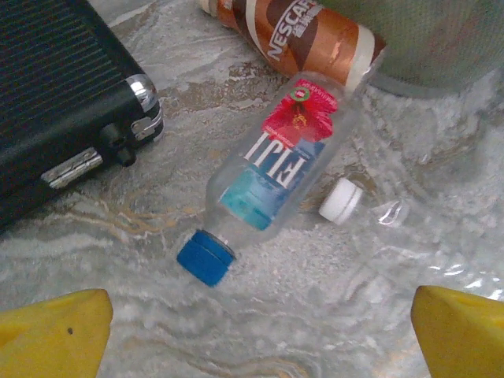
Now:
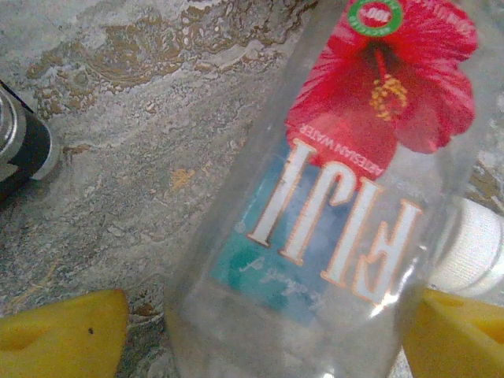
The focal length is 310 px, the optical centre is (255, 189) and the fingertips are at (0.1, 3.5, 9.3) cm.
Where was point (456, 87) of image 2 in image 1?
[325, 121]
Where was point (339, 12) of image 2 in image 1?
[287, 91]
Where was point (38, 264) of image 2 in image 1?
[142, 181]
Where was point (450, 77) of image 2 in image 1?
[323, 118]
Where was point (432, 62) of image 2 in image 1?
[318, 112]
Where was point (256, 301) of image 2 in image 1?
[241, 179]
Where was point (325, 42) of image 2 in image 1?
[280, 100]
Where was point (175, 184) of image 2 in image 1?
[210, 156]
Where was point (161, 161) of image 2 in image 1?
[205, 145]
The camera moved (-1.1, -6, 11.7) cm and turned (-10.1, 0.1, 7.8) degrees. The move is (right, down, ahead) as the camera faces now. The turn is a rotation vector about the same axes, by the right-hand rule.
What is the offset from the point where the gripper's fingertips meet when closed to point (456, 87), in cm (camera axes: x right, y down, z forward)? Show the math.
In image 1: (325, 121)
Lens distortion: small
With the camera's turn undone = (325, 121) rotated by (10.1, -0.1, -7.8) degrees = (314, 51)
Shift in x = 314 - 456 = -142 px
Pixels from centre = 314 - 255 = 59 px
Depth = (focal length * move right - pixels from centre * move ahead) / shift = (310 * (-1.1) - 59 * 11.7) / (-142) = (-341 - 690.3) / (-142) = -1031.3 / (-142) = 7.3 cm
Right of the camera = (x - centre x) * depth / focal length = (456 - 255) * 7.3 / 310 = 4.7 cm
Down from the camera = (y - centre y) * depth / focal length = (87 - 189) * 7.3 / 310 = -2.4 cm
Offset = (right, down, depth) - fingertips = (4.7, -2.4, 7.3) - (0.1, 3.5, 9.3) = (4.6, -5.9, -2.0) cm
Between the fingers? no
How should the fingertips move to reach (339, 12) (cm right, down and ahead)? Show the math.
In image 1: (287, 91)
Lens distortion: small
With the camera's turn undone = (287, 91) rotated by (10.1, -0.1, -7.8) degrees = (270, 23)
Shift in x = 270 - 339 = -69 px
Pixels from centre = 270 - 255 = 15 px
Depth = (focal length * move right - pixels from centre * move ahead) / shift = (310 * (-1.1) - 15 * 11.7) / (-69) = (-341 - 175.5) / (-69) = -516.5 / (-69) = 7.5 cm
Right of the camera = (x - centre x) * depth / focal length = (339 - 255) * 7.5 / 310 = 2.0 cm
Down from the camera = (y - centre y) * depth / focal length = (12 - 189) * 7.5 / 310 = -4.3 cm
Offset = (right, down, depth) - fingertips = (2.0, -4.3, 7.5) - (0.1, 3.5, 9.3) = (1.9, -7.8, -1.8) cm
Between the fingers? no
